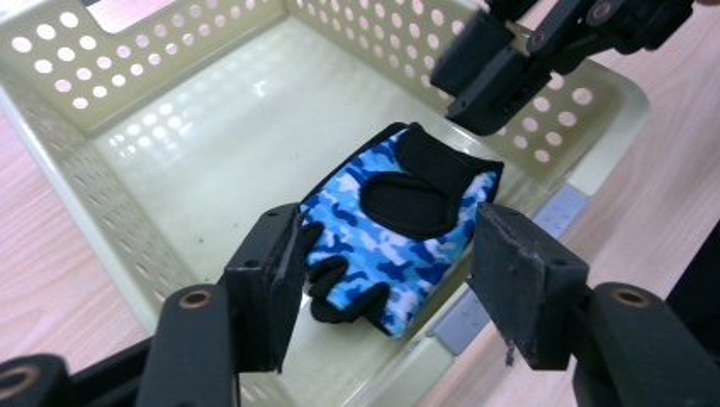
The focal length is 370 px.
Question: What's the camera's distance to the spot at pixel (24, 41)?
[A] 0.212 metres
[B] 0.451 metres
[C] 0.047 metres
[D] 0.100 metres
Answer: A

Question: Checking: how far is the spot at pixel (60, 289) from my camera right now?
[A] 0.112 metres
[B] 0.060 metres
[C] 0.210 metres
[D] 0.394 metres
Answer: C

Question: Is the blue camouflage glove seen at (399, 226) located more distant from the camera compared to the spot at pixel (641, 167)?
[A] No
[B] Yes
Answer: A

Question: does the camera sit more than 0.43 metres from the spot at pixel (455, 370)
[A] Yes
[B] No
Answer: B

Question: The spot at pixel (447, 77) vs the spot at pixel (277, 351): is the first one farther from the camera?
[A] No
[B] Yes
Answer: B

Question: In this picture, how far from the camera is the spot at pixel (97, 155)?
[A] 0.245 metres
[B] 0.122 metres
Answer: A

